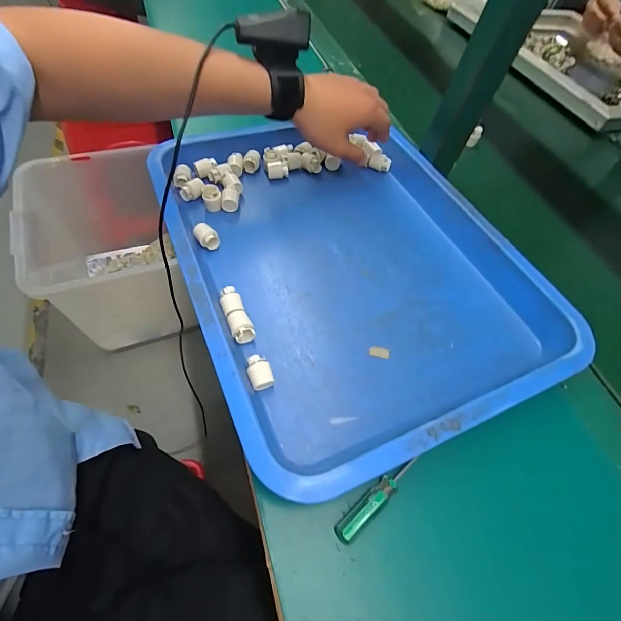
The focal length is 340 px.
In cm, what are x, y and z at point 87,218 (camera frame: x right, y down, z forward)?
(-70.6, -28.9, 105.9)

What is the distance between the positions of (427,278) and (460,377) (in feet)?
0.39

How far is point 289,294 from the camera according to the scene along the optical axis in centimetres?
35.5

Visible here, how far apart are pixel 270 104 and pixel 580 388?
1.367 ft

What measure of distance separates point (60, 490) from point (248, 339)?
19.1 centimetres

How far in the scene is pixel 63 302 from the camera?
3.156 ft

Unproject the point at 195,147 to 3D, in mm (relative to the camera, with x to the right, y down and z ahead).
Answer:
(-146, -206, 429)

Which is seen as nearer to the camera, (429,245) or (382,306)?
(382,306)

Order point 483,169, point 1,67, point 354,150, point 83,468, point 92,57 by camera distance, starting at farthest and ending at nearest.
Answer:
point 483,169 > point 354,150 > point 83,468 > point 92,57 > point 1,67

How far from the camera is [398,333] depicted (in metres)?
0.35

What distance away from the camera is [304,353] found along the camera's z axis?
32.6cm

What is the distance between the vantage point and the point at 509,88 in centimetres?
74.8

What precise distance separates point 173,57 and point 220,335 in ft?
0.81

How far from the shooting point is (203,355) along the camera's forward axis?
1.11 metres

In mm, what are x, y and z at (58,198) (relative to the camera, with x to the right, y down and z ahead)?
(-746, -330, 986)

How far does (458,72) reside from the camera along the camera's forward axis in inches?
15.89

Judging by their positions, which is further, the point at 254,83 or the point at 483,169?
the point at 483,169

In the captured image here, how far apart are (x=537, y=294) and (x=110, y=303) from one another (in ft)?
3.48

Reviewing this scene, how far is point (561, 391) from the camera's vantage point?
0.35 m

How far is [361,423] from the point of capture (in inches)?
11.79

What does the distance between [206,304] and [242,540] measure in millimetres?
260

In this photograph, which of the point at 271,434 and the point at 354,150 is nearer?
the point at 271,434

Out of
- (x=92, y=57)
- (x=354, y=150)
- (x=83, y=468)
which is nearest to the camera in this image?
(x=92, y=57)
